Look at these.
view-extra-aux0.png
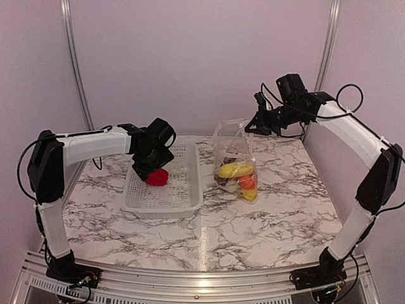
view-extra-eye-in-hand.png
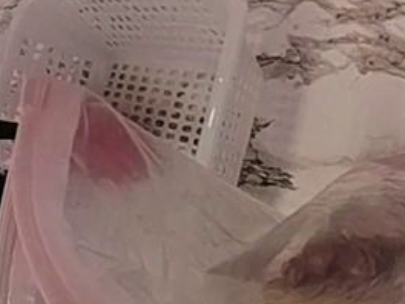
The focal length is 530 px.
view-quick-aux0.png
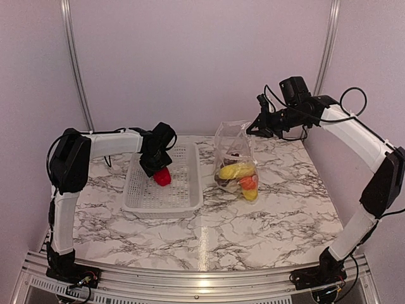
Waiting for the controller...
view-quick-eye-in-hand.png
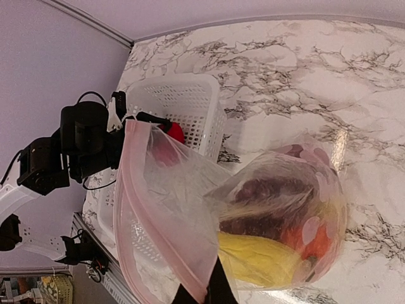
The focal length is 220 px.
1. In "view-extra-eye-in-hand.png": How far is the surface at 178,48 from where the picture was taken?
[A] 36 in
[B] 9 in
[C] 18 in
[C]
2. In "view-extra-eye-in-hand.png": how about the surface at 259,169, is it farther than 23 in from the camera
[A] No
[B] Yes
[A]
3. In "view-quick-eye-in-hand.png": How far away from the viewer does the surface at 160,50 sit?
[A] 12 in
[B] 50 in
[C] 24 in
[C]
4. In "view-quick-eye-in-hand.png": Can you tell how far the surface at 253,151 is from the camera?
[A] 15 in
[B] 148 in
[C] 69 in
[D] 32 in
[A]
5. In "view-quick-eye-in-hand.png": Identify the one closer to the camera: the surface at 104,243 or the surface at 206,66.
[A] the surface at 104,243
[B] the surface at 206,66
[B]
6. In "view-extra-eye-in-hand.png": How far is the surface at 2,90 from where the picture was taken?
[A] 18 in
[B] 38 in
[A]
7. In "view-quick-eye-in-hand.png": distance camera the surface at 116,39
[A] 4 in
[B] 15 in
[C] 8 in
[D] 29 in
[D]
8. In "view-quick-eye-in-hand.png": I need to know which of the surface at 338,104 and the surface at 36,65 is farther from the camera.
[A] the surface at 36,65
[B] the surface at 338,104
[A]
